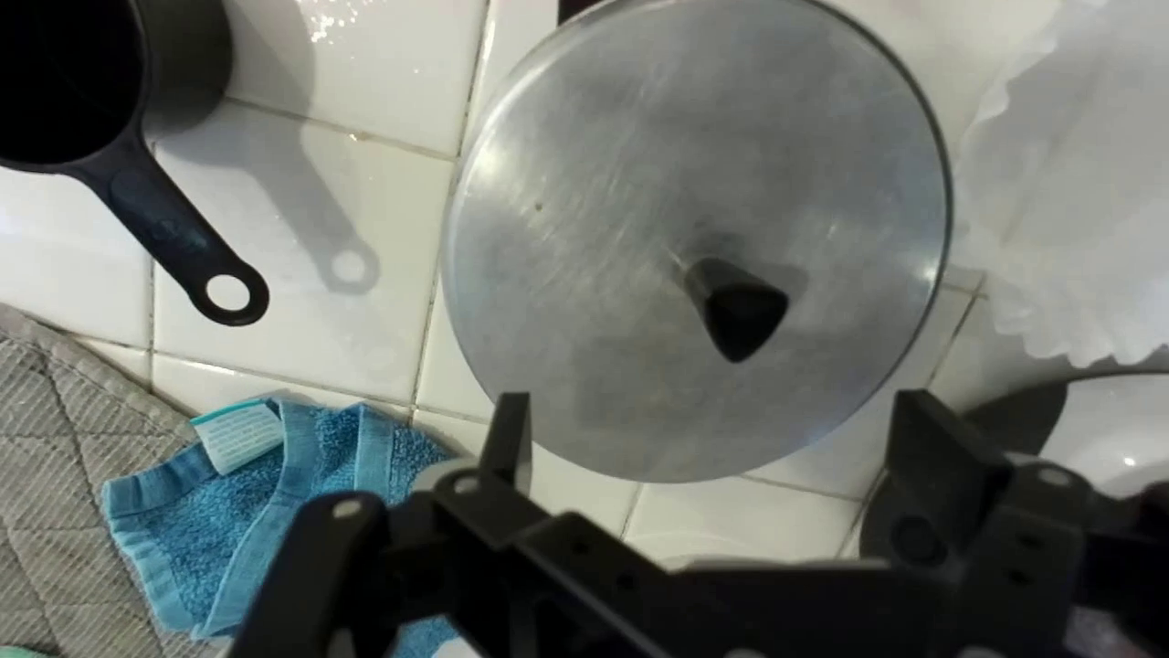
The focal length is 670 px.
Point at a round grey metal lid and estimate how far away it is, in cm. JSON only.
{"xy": [708, 156], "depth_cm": 17.0}
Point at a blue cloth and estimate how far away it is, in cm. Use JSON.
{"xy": [201, 522], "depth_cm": 28.2}
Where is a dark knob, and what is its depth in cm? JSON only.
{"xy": [741, 304], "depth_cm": 16.9}
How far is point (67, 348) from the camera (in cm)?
27.6
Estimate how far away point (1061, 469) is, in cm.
11.7
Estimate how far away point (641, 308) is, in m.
0.19
